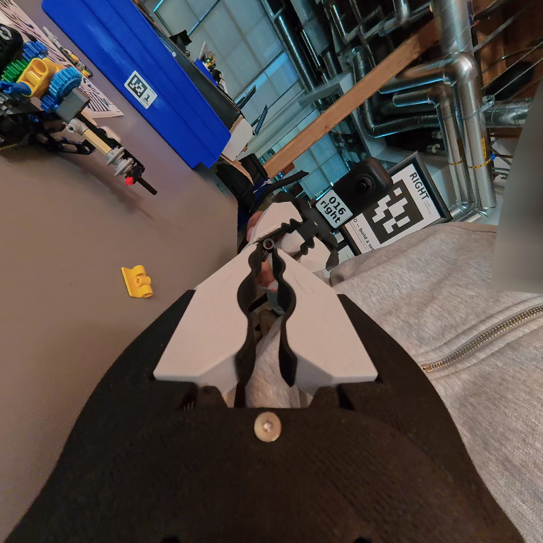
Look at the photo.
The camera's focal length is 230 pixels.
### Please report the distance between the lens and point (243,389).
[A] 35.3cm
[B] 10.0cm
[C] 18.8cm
C

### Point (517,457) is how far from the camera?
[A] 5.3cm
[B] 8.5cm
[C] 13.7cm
C

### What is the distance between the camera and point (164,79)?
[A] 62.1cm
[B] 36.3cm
B

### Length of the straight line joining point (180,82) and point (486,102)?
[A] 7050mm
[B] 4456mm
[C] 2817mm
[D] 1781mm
C

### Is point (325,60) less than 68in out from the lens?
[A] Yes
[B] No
B

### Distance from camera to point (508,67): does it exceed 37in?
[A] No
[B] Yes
B

